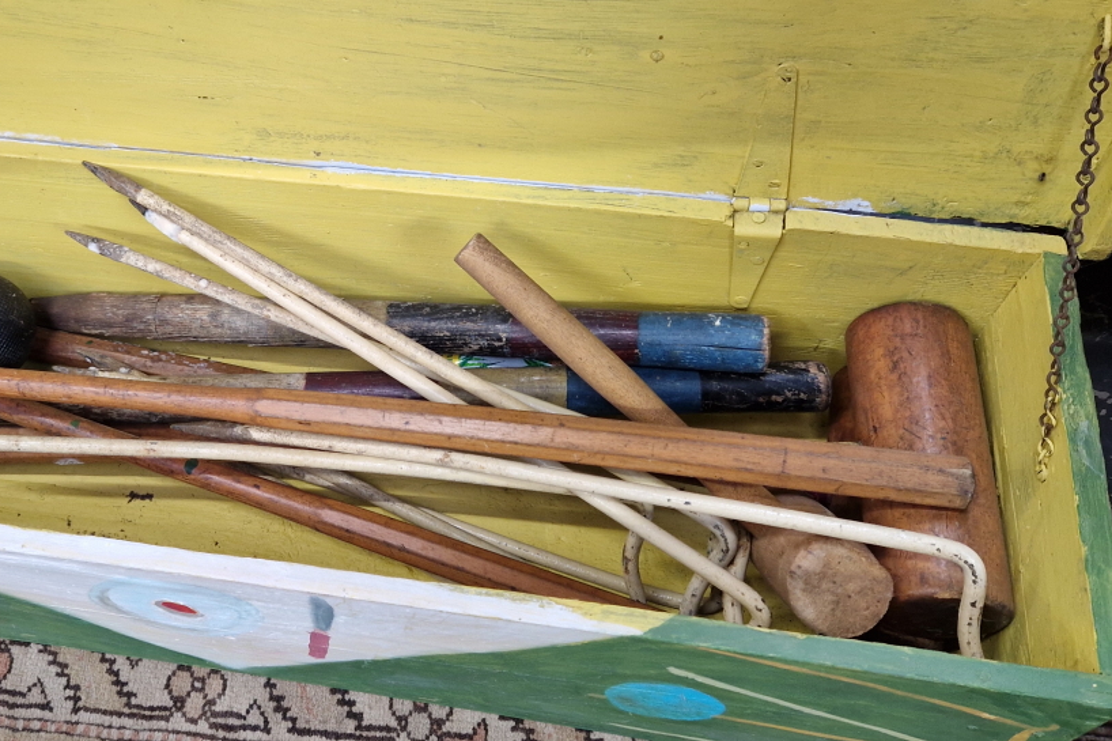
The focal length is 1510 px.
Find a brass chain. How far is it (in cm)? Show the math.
Location: (1071, 252)
Edge pixels: (1039, 480), (1108, 16)
Size in the image = sqrt((1108 - 1039)^2 + (480 - 16)^2) = 469 px
Real size ≈ 27.9 cm
Distance = focal length * real size / size in the image = 1510 * 27.9 / 469 = 89.8 cm
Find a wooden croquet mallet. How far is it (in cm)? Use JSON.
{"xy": [392, 420], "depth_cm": 95.3}
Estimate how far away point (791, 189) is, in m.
1.000
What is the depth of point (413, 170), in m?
1.047
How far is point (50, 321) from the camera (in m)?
1.184
